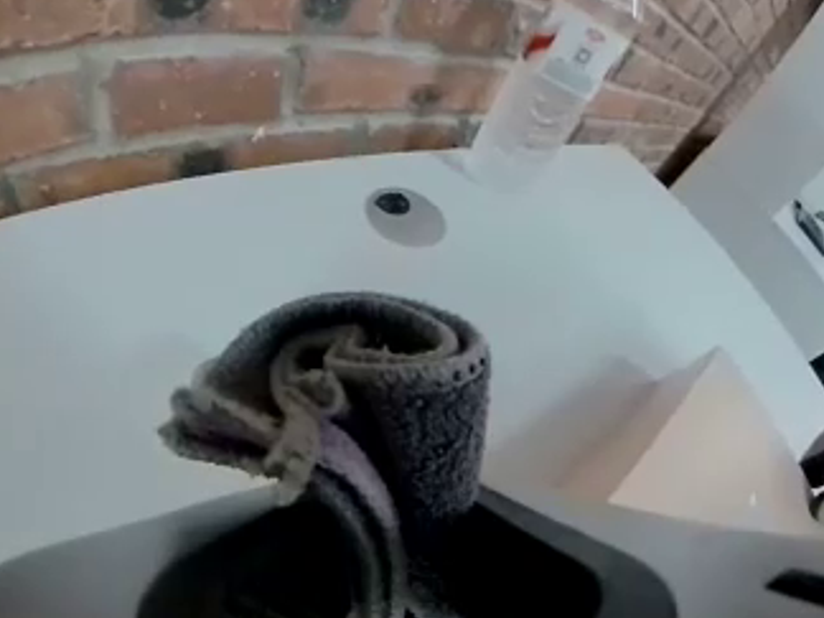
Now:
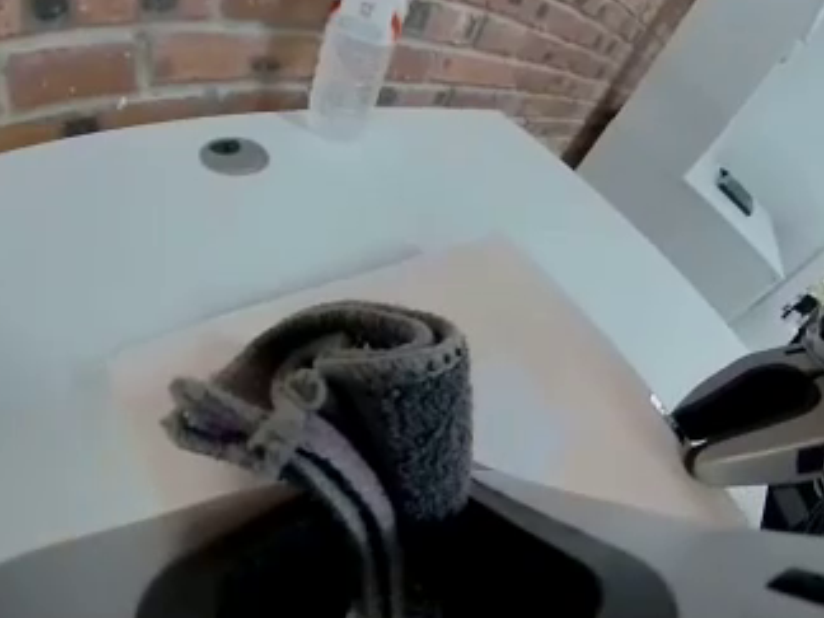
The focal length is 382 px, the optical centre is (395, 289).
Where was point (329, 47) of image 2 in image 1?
[517, 88]
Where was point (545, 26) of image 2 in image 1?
[674, 59]
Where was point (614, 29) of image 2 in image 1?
[723, 60]
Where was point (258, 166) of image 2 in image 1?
[435, 234]
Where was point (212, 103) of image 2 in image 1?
[360, 137]
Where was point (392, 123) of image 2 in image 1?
[543, 168]
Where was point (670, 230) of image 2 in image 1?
[755, 269]
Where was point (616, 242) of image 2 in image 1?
[748, 311]
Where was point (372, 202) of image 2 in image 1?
[559, 281]
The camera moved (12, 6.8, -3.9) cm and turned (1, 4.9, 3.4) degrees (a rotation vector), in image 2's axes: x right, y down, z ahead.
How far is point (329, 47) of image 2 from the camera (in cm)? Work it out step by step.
Same point in image 1: (517, 88)
Lens distortion: too large to triangulate
Estimated depth ≈ 30.0 cm
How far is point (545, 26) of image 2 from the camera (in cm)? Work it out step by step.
Same point in image 1: (674, 59)
Lens distortion: too large to triangulate
Estimated depth ≈ 55.5 cm
